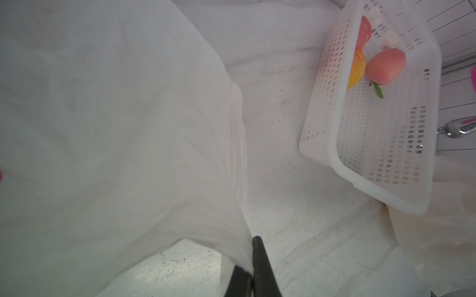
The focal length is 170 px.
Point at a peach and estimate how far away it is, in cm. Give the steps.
Location: (385, 65)
Endpoints: (375, 55), (397, 77)
Apparent size = √((397 − 375)² + (77 − 55)²) = 31 px
Physical size ≈ 6.3 cm
Distance from the camera = focal length × physical size ÷ apparent size = 170 × 6.3 ÷ 31 = 34.5 cm
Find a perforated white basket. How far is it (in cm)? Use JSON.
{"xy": [367, 136], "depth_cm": 39.1}
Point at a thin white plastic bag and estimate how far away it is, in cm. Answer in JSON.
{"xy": [123, 145], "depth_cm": 19.6}
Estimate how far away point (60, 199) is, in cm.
16.9
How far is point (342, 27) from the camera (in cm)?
28.5
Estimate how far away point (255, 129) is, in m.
0.267
